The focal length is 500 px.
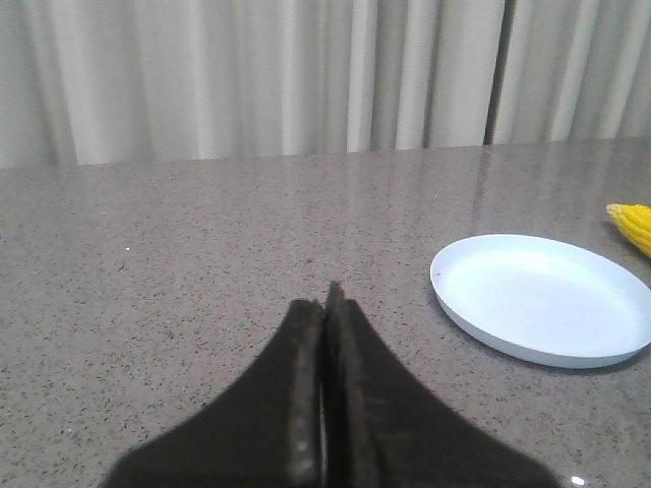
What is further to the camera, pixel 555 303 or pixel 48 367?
pixel 555 303

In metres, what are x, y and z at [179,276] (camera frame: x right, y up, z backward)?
(-0.139, -0.052, -0.474)

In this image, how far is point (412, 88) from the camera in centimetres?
80.6

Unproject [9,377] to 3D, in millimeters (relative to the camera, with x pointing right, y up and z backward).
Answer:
(-223, -110, -353)

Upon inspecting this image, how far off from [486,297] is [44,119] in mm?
658

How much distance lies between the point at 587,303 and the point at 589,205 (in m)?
0.243

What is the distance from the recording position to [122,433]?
1.022 ft

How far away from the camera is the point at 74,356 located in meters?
0.374

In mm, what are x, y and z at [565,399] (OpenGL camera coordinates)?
(161, -120, -340)

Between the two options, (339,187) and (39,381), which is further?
(339,187)

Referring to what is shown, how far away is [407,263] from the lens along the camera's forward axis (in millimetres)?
499

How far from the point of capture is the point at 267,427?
0.219 feet

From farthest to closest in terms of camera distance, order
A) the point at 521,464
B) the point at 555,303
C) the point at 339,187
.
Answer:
the point at 339,187 → the point at 555,303 → the point at 521,464

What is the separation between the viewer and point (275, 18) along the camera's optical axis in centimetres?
72.3

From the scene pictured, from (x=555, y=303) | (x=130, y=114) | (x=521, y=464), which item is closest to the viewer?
(x=521, y=464)

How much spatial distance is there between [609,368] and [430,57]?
575mm

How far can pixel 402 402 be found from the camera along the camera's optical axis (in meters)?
0.075

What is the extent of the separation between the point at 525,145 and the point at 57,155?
755mm

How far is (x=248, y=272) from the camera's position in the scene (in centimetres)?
48.1

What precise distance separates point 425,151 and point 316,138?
182 millimetres

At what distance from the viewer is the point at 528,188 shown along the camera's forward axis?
2.247ft

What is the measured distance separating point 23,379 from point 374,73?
2.057ft

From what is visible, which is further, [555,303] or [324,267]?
[324,267]
